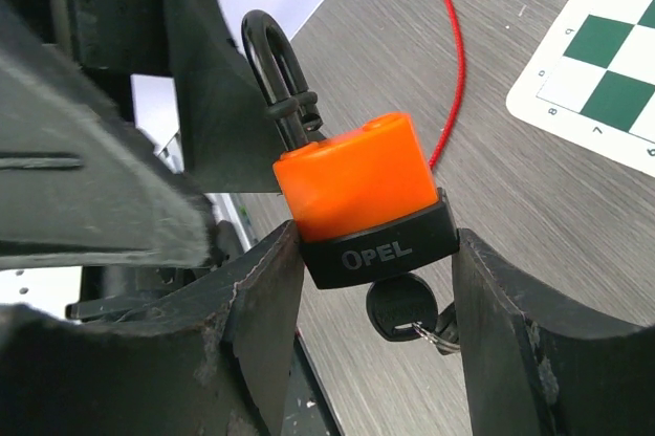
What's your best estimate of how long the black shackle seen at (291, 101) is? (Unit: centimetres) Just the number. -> 3.9
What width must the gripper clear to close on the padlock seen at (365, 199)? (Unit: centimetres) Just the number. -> 4.1
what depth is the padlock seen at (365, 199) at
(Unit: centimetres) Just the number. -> 12.8
